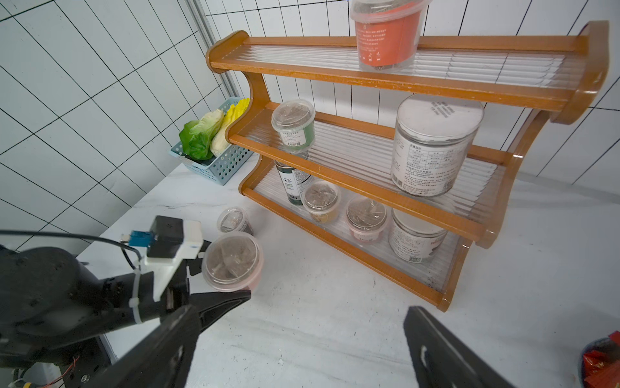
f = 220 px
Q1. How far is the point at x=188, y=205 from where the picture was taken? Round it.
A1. ~25 inches

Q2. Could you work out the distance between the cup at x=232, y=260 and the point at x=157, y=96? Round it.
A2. ~26 inches

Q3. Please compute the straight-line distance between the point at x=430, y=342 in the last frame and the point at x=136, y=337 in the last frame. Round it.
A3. ~22 inches

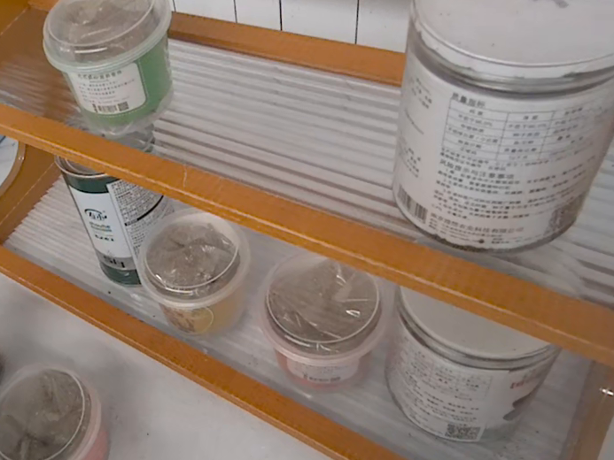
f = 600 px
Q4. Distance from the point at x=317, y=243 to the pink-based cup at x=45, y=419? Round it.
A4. ~8 inches

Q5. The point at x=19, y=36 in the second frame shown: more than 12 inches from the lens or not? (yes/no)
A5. yes

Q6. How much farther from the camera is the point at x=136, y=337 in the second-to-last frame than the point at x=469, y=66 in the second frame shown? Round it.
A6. 8 inches

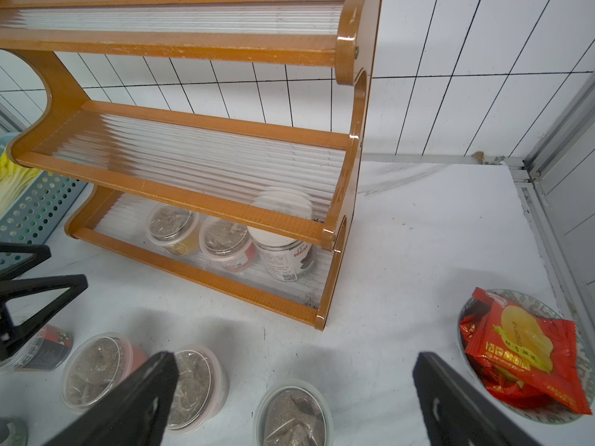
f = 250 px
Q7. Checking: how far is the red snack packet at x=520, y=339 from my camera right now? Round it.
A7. ~10 inches

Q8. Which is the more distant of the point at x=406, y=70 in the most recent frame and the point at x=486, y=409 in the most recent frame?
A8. the point at x=406, y=70 in the most recent frame

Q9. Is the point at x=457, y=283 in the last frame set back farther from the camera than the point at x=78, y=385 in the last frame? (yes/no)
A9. yes

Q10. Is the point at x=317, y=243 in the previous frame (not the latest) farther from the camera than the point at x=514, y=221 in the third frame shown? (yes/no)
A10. no

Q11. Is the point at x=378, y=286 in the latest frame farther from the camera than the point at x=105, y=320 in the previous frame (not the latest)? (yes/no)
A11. no

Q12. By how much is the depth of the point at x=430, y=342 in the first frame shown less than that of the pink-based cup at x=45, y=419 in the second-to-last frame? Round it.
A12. 11 inches

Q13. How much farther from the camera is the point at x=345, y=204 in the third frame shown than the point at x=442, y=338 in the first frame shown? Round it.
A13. 7 inches

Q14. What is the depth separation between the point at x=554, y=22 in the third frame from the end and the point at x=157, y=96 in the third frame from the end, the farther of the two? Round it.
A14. ~15 inches

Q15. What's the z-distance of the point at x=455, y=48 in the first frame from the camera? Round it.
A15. ~10 inches

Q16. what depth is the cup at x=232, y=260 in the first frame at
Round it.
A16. ~12 inches

